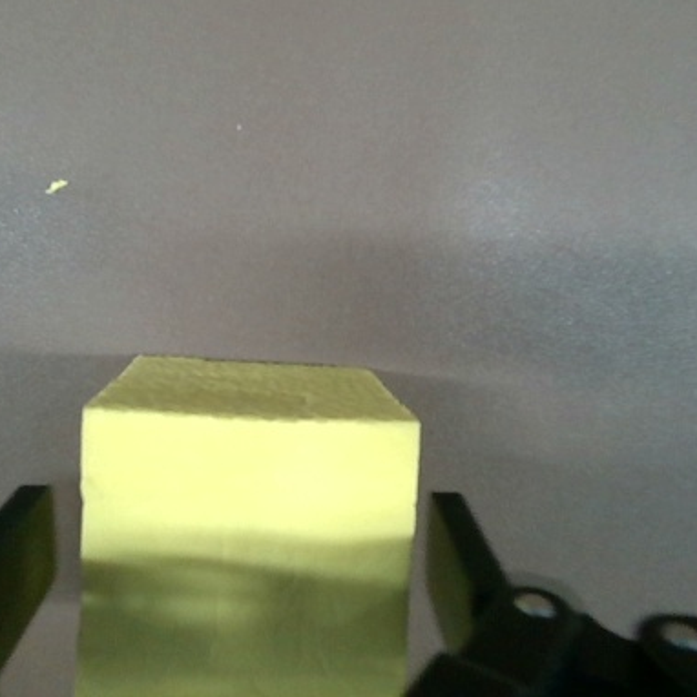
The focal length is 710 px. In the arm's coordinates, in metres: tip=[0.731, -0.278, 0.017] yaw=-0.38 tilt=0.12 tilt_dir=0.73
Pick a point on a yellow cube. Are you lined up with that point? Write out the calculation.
Yellow cube: at (247, 522)
Going straight down, the gripper lands at: (240, 534)
Gap right in the image ≈ 0.002 m
Gap up in the image ≈ 0.017 m
Image right, in the arm's axes = (cos(yaw), sin(yaw)) = (cos(-0.38), sin(-0.38)) = (0.929, -0.371)
Image up, in the arm's axes = (-sin(yaw), cos(yaw)) = (0.371, 0.929)
Move = gap right × image right + gap up × image up = 0.002 × (0.929, -0.371) + 0.017 × (0.371, 0.929) = (0.008, 0.015) m
New position = tip + move = (0.731, -0.278) + (0.008, 0.015) = (0.739, -0.263) m
Distance to move = √(0.008² + 0.015²) = 0.017 m
Lined up (within 0.02 m)? 0.017 < 0.02, so yes
